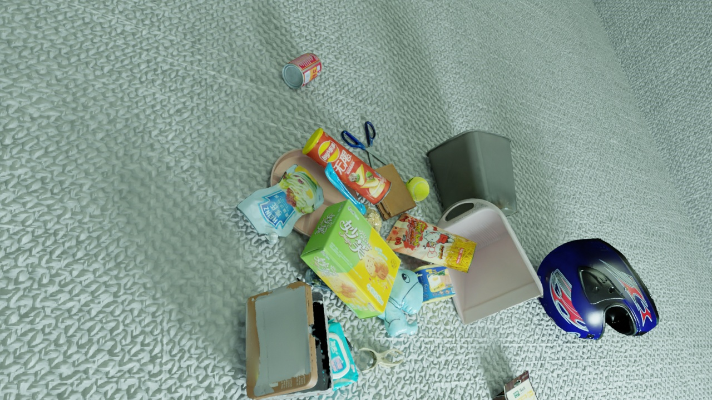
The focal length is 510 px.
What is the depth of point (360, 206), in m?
1.115
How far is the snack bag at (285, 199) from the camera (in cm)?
106.2
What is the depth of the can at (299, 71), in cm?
128.7
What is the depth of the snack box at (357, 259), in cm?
108.7
